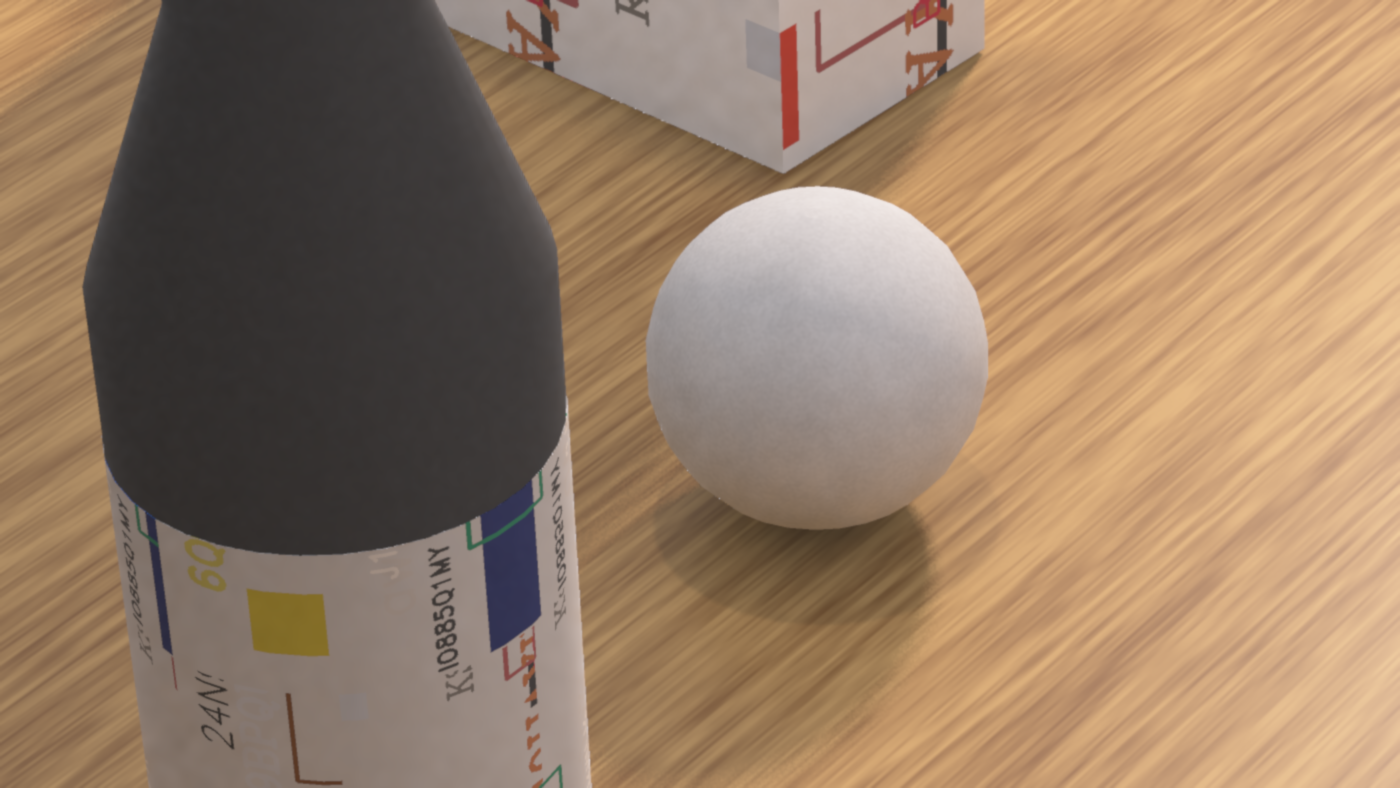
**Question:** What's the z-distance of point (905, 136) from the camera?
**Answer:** 84.8 centimeters

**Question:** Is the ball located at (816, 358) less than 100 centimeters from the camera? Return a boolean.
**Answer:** True

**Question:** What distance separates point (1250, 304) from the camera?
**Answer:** 79.6 centimeters

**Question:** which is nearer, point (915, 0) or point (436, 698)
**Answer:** Point (436, 698)

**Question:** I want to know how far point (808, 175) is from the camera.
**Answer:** 83.7 centimeters

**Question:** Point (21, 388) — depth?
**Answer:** 78.7 centimeters

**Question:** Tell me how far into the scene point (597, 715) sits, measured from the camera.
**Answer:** 70.5 centimeters

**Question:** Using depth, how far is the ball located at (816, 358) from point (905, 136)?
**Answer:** 14.9 centimeters

